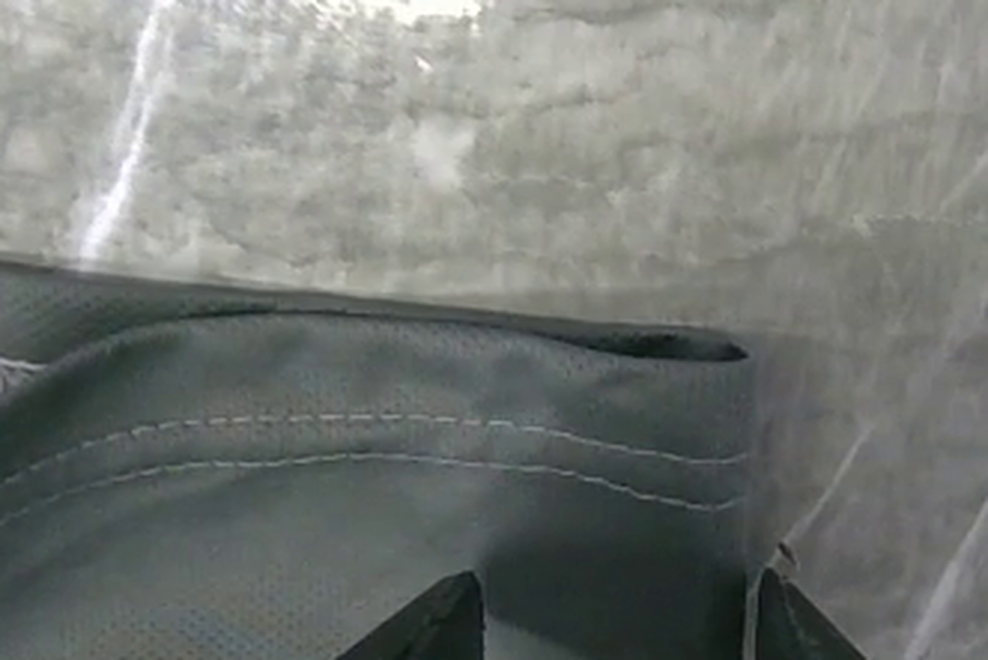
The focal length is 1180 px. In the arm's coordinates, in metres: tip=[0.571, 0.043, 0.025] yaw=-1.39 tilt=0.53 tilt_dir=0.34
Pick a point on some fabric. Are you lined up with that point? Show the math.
Fabric: at (46, 518)
Going straight down, the gripper lands at: (616, 597)
Offset right in the image: about -0.072 m
Offset up in the image: about 0.010 m
Image right, in the arm's axes = (cos(yaw), sin(yaw)) = (cos(-1.39), sin(-1.39)) = (0.180, -0.984)
Image up, in the arm's axes = (-sin(yaw), cos(yaw)) = (0.984, 0.180)
Move = offset right * image right + offset up * image up = -0.072 * (0.180, -0.984) + 0.010 * (0.984, 0.180) = (-0.003, 0.073) m
Goal = tip + move = (0.571, 0.043) + (-0.003, 0.073) = (0.568, 0.116) m
Length of the move = sqrt((-0.003)^2 + 0.073^2) = 0.073 m
Lined up (within 0.02 m)? 0.073 >= 0.02, so no
